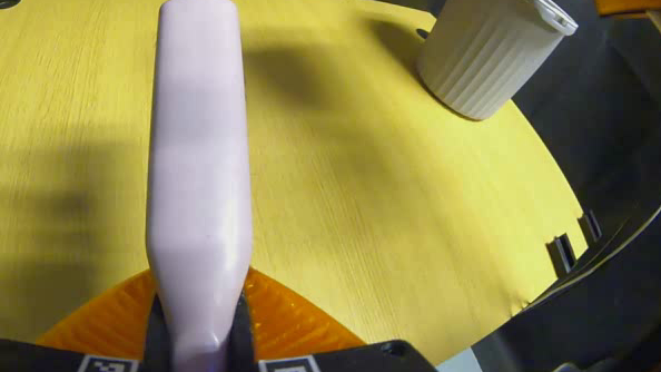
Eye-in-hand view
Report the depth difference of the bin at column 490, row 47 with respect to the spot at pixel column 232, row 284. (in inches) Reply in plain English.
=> by 13.2 inches
